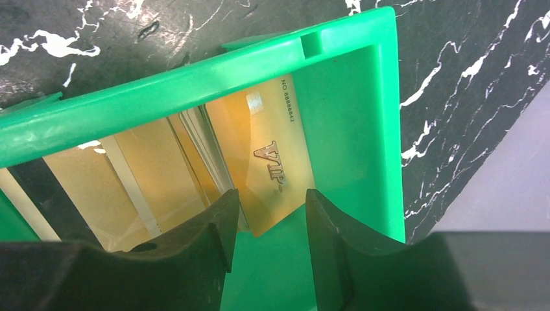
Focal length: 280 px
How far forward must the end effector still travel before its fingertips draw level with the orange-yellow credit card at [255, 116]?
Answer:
3 centimetres.
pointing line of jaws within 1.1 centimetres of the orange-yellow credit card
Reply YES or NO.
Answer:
NO.
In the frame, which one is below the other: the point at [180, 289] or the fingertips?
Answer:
The point at [180, 289].
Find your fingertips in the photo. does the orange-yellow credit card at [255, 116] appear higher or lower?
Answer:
Higher.
